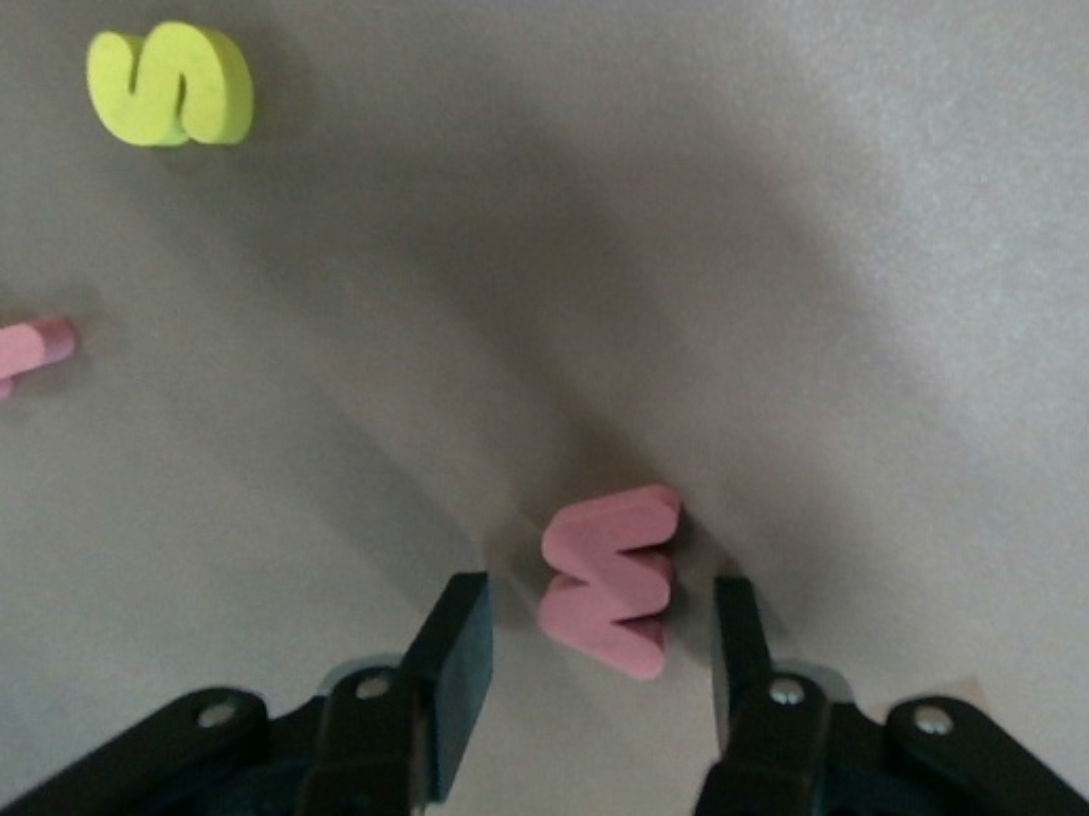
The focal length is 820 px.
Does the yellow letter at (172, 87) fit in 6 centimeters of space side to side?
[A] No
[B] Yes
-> B
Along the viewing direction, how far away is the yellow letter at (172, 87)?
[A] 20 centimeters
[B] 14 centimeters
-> B
